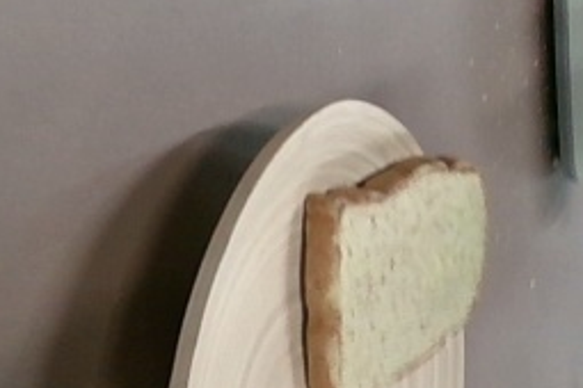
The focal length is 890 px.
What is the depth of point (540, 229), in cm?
89.6
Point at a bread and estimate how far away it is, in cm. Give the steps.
Pixel: (394, 240)
Edge pixels: (394, 165), (394, 382)
Size in pixels = 382 − 165 = 217 px
Real size ≈ 11.1 cm
Depth = focal length × real size ÷ size in pixels = 890 × 11.1 ÷ 217 = 45.5 cm
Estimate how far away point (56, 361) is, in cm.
29.5
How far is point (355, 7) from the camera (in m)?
0.50
